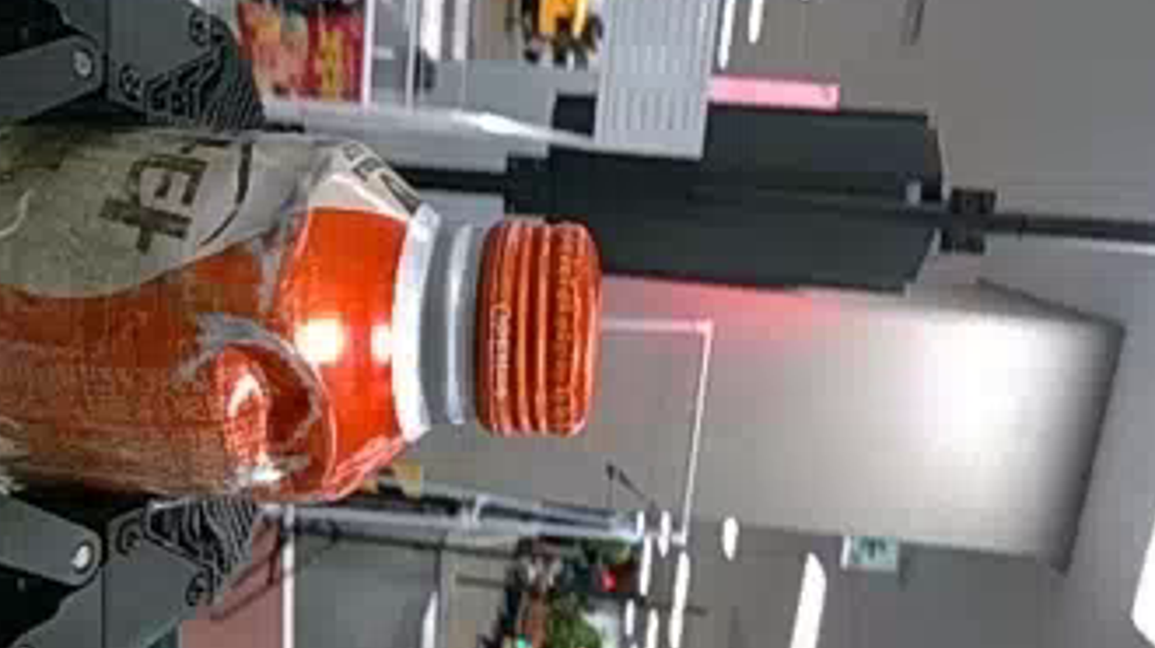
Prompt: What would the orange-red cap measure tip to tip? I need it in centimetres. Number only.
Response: 3.7

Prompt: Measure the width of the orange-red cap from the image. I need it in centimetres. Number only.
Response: 2.1

